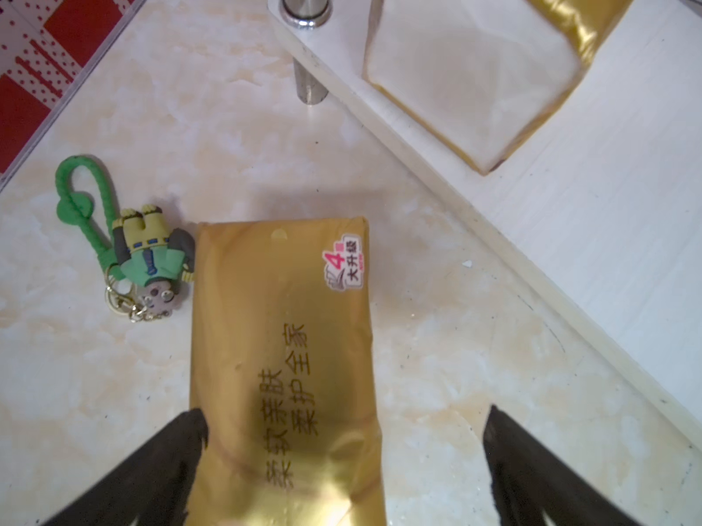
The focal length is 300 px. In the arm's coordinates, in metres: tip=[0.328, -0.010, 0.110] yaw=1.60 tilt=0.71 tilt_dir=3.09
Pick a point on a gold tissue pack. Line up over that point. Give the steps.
Gold tissue pack: at (283, 393)
Where the gripper would land: (334, 407)
Error right in the image ≈ -0.021 m
Error up in the image ≈ 0.005 m
Image right, in the arm's axes = (cos(yaw), sin(yaw)) = (cos(1.60), sin(1.60)) = (-0.029, 1.000)
Image up, in the arm's axes = (-sin(yaw), cos(yaw)) = (-1.000, -0.029)
Move = error right * image right + error up * image up = -0.021 * (-0.029, 1.000) + 0.005 * (-1.000, -0.029) = (-0.004, -0.021) m
New position = tip + move = (0.328, -0.010) + (-0.004, -0.021) = (0.324, -0.031) m
Length of the move = sqrt((-0.004)^2 + (-0.021)^2) = 0.021 m
Lined up already (within 0.02 m)? 0.021 >= 0.02, so no
